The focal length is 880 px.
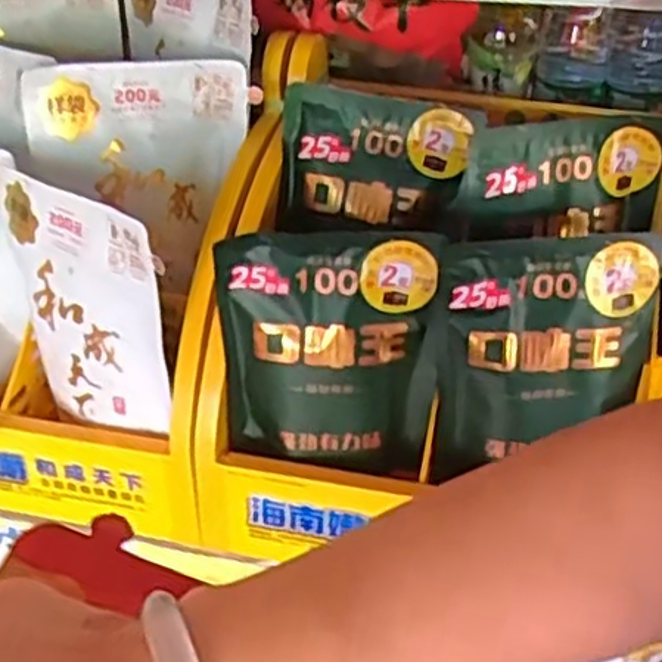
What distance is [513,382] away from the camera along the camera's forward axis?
62.3 centimetres

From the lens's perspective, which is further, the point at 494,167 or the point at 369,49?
the point at 369,49

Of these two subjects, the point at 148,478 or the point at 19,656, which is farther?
the point at 148,478

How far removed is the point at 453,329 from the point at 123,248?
23.3 cm

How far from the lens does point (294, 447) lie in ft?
2.16

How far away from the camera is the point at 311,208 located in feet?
2.31

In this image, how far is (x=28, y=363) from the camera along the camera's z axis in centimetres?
74.2

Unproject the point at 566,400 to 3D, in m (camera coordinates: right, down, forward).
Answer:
(0.169, 0.049, 0.630)

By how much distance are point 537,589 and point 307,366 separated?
342 millimetres

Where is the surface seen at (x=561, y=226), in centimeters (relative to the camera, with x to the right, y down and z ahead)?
(17.4, -7.9, 65.7)

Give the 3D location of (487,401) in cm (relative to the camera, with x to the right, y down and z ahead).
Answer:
(11.2, 5.0, 63.3)

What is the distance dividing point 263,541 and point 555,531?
0.42 m

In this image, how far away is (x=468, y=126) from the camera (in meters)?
0.67

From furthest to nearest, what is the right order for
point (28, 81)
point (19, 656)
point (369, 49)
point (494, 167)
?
1. point (369, 49)
2. point (28, 81)
3. point (494, 167)
4. point (19, 656)

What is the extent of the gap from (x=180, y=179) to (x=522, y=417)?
333mm

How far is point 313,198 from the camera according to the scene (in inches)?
27.77

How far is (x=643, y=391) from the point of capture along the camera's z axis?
0.65 meters

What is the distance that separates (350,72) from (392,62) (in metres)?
0.05

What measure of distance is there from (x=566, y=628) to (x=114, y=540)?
0.20m

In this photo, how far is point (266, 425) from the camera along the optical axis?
2.166ft

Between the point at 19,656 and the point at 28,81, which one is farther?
the point at 28,81

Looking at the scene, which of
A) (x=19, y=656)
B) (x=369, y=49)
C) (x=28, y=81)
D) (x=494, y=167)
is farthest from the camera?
(x=369, y=49)

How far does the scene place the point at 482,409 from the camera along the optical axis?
2.087 ft
